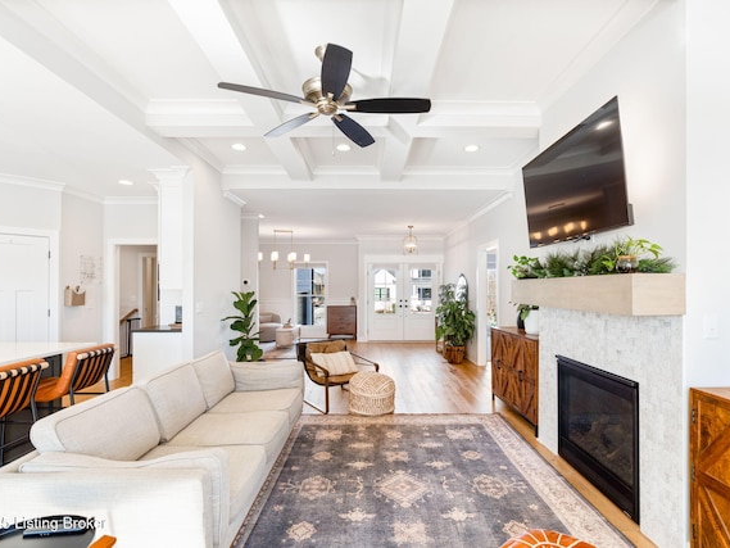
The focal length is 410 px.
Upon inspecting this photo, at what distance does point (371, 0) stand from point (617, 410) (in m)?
2.68

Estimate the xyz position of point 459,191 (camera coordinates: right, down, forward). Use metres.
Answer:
(1.20, -1.04, 5.12)

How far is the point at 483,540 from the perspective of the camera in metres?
2.13

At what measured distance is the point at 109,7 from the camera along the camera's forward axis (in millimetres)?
2148

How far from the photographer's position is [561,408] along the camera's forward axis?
3051mm

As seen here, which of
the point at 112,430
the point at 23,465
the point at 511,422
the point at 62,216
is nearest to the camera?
the point at 23,465

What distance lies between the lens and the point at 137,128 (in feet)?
10.6

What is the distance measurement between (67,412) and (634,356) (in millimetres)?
2913

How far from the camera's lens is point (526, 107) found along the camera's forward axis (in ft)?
10.7

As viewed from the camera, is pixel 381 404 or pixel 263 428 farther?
pixel 381 404

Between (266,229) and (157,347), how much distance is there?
4.79 m

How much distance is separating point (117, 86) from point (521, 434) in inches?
168

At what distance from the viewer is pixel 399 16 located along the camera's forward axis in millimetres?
2082

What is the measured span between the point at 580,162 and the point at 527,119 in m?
1.00

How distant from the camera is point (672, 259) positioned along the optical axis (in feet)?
6.48

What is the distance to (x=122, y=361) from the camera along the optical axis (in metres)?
7.05

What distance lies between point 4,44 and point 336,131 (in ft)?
6.80

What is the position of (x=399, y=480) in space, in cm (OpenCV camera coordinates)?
(24, 141, 277)

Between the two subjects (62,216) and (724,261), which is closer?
(724,261)

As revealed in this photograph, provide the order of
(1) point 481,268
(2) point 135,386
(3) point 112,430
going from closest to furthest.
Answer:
(3) point 112,430 → (2) point 135,386 → (1) point 481,268

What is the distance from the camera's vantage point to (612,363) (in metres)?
2.43

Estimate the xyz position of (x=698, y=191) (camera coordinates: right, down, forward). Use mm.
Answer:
(1577, -388, 1888)

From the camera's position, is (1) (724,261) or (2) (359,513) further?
(2) (359,513)
